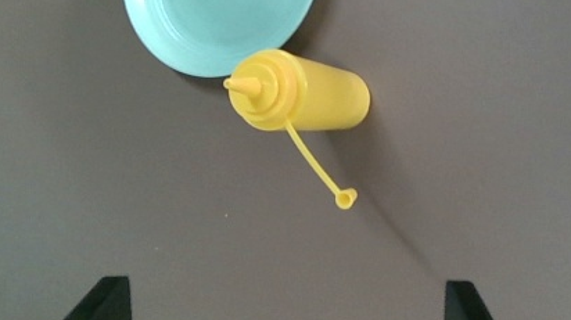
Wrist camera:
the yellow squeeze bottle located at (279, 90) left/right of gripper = left
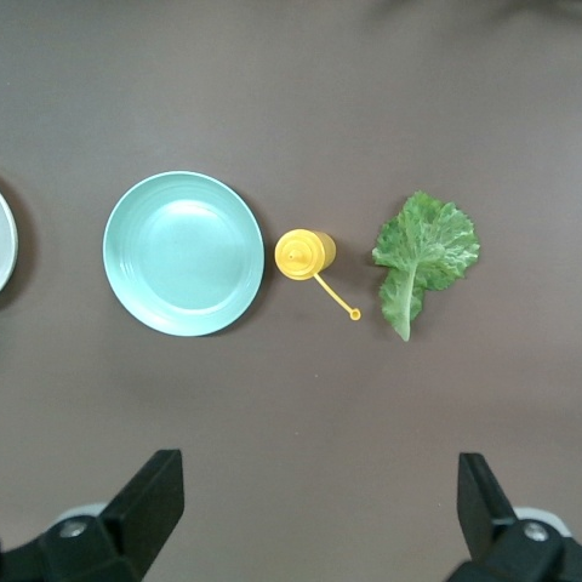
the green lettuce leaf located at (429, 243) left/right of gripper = right
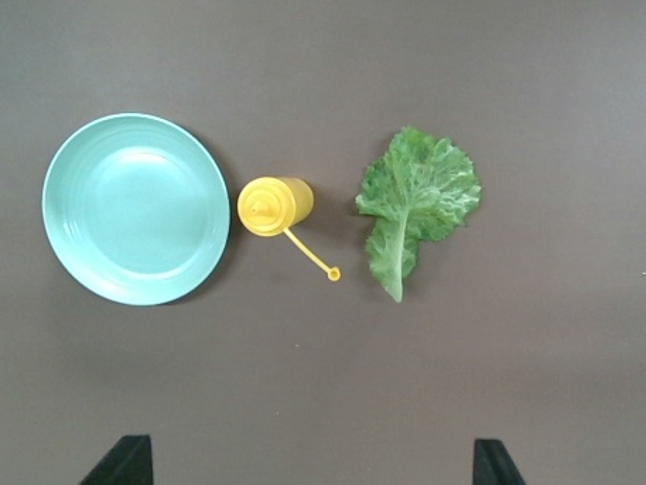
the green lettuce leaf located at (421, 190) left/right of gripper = right
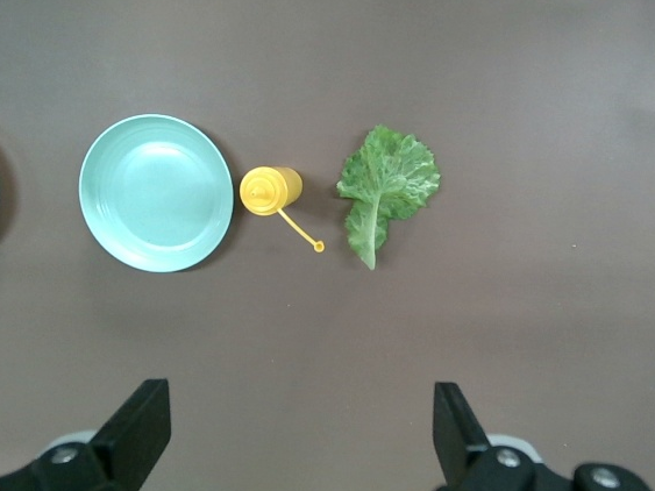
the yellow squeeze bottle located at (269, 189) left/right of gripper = left
